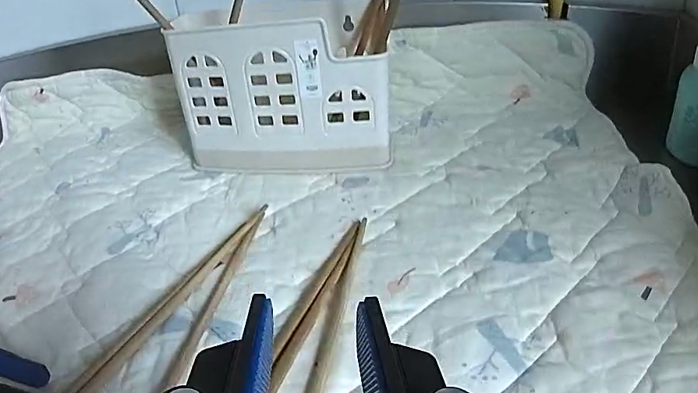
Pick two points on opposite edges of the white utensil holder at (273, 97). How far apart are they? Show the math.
True span ~ 18.8 cm
Edge pixels: (179, 93), (388, 83)
Span in the image = sqrt((388 - 179)**2 + (93 - 83)**2) = 209 px
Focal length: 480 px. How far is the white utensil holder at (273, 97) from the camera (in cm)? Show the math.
Depth = focal length * true span / span in the image = 480 * 18.8 / 209 = 43.2 cm
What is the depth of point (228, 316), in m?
0.307
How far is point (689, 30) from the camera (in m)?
0.427
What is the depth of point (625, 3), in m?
0.467
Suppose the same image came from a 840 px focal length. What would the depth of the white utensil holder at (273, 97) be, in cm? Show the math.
Depth = focal length * true span / span in the image = 840 * 18.8 / 209 = 75.6 cm
